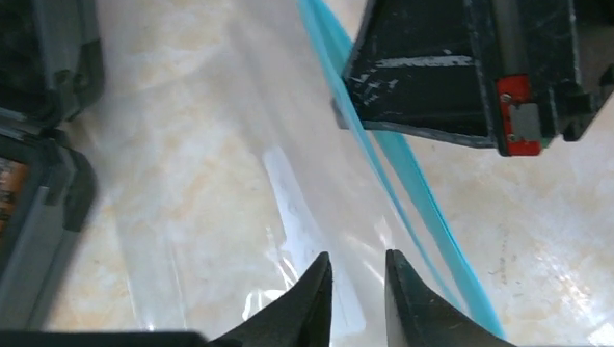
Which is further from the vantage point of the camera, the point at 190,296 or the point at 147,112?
the point at 147,112

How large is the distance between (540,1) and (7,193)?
0.956 ft

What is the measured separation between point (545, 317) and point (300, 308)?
9.12 inches

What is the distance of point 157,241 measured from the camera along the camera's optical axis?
31.5cm

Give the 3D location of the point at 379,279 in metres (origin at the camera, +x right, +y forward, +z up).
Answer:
(0.048, 0.286, -0.070)

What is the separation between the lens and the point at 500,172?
286 millimetres

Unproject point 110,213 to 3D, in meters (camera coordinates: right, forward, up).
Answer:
(-0.134, 0.324, -0.028)

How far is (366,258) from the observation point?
0.290 m

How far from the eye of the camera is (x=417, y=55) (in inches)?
5.39

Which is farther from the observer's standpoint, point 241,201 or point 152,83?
point 152,83

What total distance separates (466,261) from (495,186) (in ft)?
0.174

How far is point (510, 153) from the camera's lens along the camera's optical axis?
10.6cm

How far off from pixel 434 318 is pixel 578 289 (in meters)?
0.232

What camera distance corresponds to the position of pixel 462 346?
73 mm

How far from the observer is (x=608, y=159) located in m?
0.276

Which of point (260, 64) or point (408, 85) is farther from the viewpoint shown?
point (260, 64)

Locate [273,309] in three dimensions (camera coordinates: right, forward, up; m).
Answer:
(-0.007, 0.099, -0.030)

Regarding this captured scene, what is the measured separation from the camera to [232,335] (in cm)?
8.2

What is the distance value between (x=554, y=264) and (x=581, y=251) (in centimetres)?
2.0

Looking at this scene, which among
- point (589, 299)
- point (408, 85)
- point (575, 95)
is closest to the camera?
point (575, 95)

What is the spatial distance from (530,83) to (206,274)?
257 millimetres

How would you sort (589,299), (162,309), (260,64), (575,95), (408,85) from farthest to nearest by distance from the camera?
(260,64) > (162,309) > (589,299) > (408,85) > (575,95)

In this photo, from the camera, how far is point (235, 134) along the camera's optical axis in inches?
12.62
